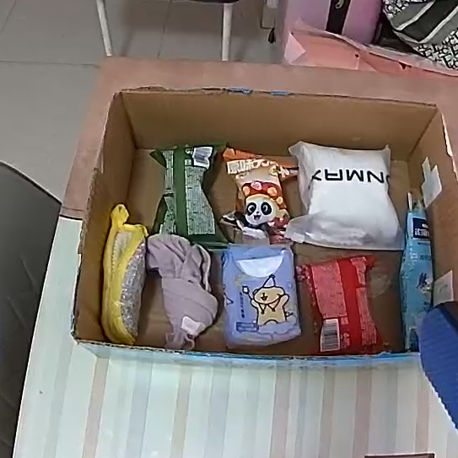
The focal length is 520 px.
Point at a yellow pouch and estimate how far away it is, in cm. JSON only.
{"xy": [123, 282], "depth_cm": 45.2}
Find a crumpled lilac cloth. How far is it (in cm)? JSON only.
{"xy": [182, 286], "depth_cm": 46.7}
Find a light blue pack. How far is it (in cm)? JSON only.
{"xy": [416, 282], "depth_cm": 46.5}
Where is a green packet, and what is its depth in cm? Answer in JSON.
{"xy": [191, 193], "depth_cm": 51.4}
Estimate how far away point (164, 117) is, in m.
0.542
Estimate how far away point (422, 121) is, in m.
0.514
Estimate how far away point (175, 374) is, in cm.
47.2
